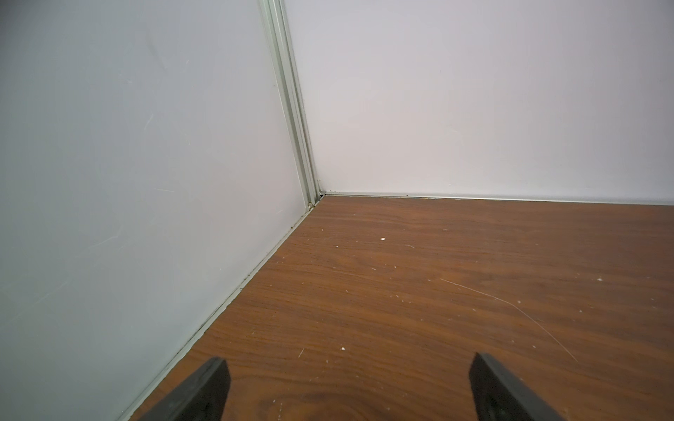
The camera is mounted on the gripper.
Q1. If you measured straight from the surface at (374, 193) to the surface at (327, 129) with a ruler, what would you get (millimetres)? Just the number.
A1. 159

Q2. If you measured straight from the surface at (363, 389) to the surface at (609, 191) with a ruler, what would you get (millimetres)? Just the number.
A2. 468

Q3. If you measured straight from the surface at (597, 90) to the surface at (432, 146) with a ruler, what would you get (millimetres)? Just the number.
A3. 211

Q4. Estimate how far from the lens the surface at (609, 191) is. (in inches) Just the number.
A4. 14.4

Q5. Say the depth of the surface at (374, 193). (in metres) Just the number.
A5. 0.522

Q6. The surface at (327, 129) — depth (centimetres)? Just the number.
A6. 49.1

